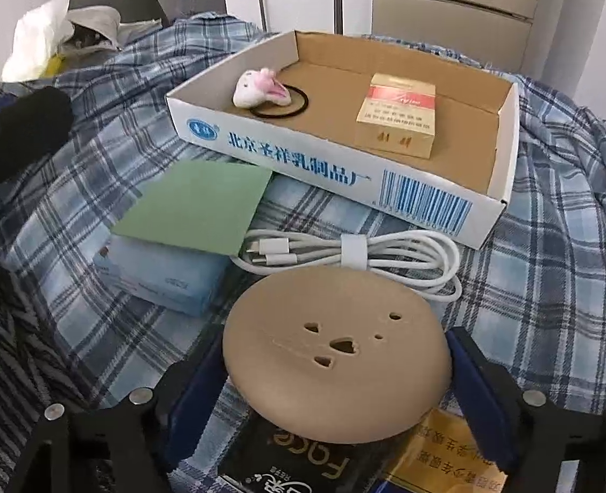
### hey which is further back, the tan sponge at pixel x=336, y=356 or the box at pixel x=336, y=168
The box.

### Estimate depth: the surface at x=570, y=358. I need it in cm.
12.1 cm.

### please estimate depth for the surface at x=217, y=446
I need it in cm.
12.3 cm.

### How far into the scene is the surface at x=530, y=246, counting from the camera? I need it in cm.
17.1 cm.

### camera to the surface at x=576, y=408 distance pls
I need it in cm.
10.7 cm.

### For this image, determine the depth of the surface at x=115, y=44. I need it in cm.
36.0 cm.

